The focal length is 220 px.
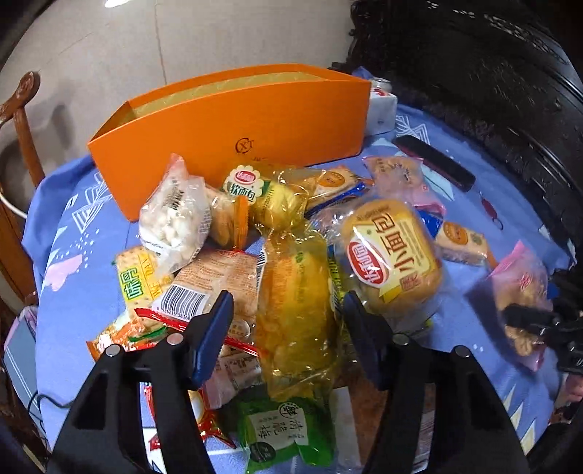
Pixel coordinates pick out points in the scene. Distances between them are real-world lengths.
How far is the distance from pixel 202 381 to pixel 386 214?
0.121m

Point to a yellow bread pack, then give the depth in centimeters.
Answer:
[295, 276], 10.7 centimeters

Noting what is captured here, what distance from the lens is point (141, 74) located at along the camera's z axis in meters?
0.313

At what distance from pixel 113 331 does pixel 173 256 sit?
9.0 centimetres

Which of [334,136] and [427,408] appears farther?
[334,136]

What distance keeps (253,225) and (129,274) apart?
0.117 meters

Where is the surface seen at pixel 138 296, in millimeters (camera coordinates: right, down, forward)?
(-115, 43, 140)

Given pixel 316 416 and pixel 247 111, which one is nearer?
pixel 316 416

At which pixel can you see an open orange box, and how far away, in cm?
(233, 120), 19.7 cm

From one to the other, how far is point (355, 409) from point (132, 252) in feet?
0.699

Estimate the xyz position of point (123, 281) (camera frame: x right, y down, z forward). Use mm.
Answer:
(-137, 34, 148)

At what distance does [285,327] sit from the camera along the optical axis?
0.300ft

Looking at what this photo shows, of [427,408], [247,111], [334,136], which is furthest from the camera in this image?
[334,136]

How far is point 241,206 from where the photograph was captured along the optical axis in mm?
173

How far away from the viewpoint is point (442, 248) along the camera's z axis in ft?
0.580

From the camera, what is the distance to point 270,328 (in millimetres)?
92

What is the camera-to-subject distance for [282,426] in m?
0.088

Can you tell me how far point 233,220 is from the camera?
0.582 feet

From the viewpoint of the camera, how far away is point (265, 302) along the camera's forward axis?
0.101m
